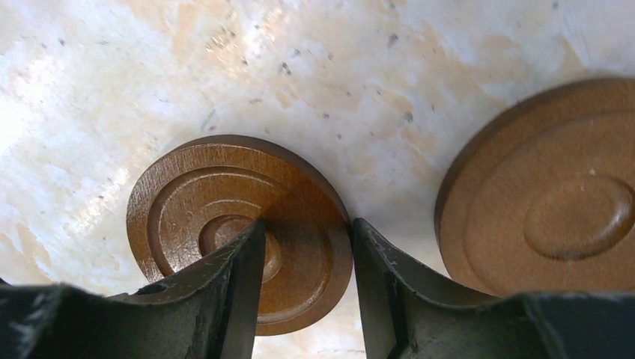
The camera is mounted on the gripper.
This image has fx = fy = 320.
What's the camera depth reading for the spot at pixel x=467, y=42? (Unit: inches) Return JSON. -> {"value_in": 4.5}
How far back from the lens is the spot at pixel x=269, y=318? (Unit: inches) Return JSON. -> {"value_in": 6.6}
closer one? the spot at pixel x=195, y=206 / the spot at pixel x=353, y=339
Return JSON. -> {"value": "spot at pixel x=195, y=206"}
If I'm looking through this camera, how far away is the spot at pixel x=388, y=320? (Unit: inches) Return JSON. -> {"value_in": 3.1}
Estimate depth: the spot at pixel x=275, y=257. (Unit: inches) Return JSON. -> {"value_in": 6.0}
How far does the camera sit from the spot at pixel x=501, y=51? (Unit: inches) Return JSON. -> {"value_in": 4.5}
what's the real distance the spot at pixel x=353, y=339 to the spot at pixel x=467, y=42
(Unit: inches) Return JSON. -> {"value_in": 6.2}
